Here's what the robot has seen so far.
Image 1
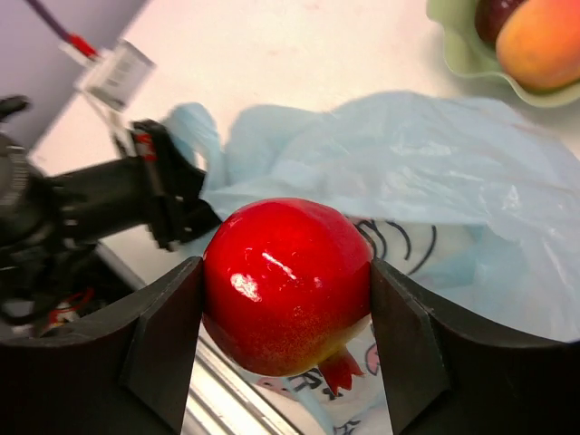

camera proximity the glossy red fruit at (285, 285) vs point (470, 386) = point (470, 386)
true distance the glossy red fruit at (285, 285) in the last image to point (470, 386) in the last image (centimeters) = 7
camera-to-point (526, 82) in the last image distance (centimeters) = 30
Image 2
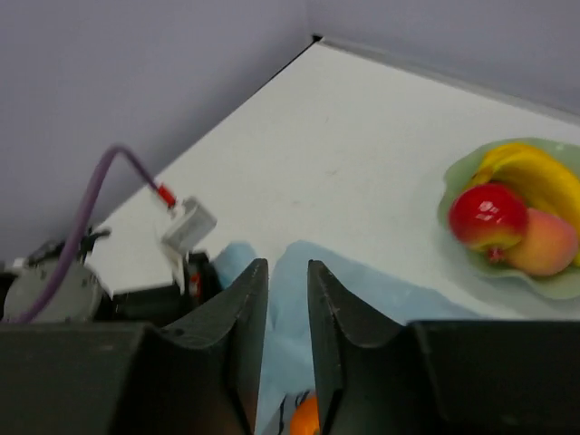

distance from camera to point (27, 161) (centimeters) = 56
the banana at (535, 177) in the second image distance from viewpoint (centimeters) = 42
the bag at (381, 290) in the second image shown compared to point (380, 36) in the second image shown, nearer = bag at (381, 290) in the second image shown
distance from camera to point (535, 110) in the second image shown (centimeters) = 57
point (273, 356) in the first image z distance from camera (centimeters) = 12
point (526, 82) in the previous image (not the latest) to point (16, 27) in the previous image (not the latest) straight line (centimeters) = 64
